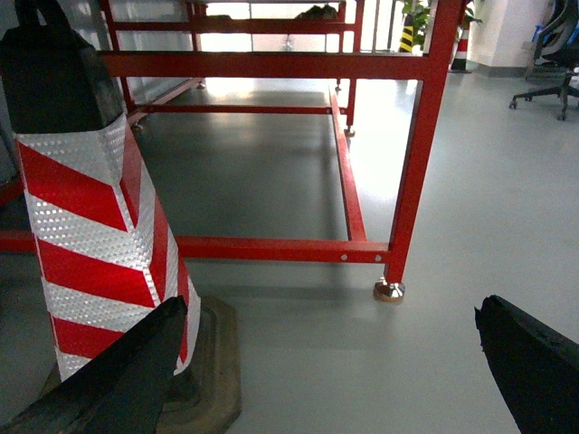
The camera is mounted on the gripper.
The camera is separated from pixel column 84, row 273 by 50.6cm.
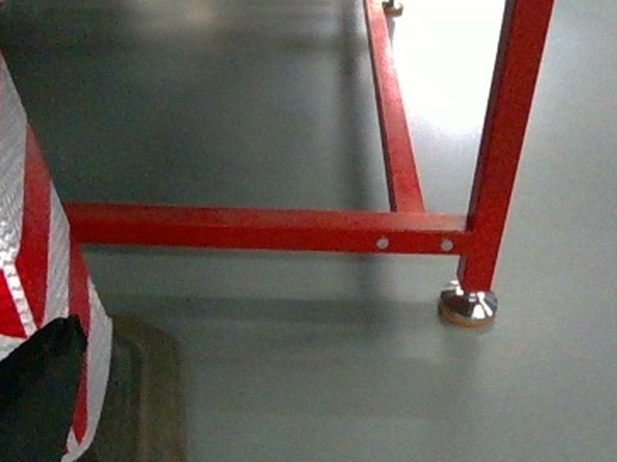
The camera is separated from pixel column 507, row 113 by 75.7cm.
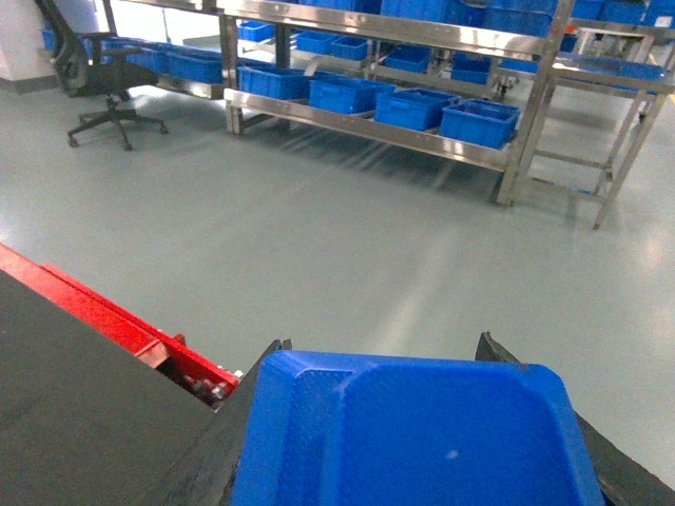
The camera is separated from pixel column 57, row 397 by 37.5cm.
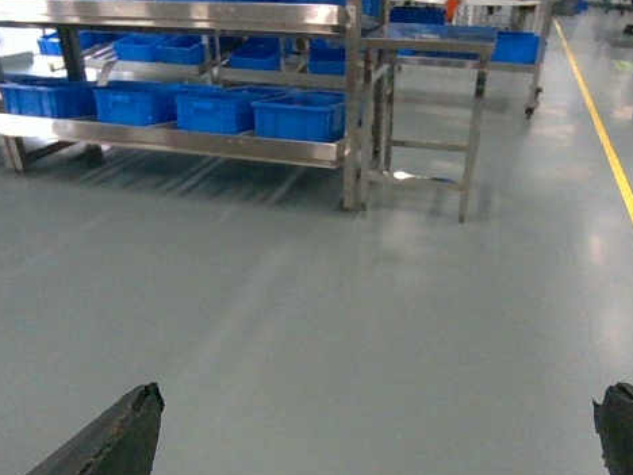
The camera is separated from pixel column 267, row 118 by 242.0cm.
